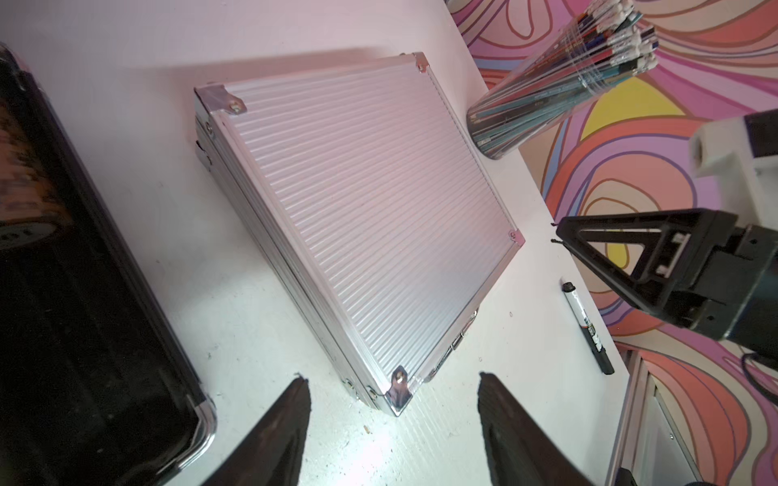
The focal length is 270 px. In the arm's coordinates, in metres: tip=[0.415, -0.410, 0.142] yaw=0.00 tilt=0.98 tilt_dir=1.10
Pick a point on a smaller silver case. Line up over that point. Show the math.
Smaller silver case: at (338, 154)
Where the gripper would land: (292, 371)
Offset right in the picture ≈ -0.003 m
Offset up in the picture ≈ 0.129 m
Picture right, in the arm's axes = (cos(yaw), sin(yaw)) = (cos(0.00), sin(0.00)) = (1.000, 0.000)
Picture up, in the arm's axes = (-sin(yaw), cos(yaw)) = (0.000, 1.000)
Move = offset right × picture right + offset up × picture up = -0.003 × (1.000, 0.000) + 0.129 × (0.000, 1.000) = (-0.003, 0.129) m
New position = tip + move = (0.415, -0.410) + (-0.003, 0.129) = (0.412, -0.281) m
Distance to move = √((-0.003)² + 0.129²) = 0.129 m
Lined up already (within 0.02 m)? 0.129 ≥ 0.02, so no
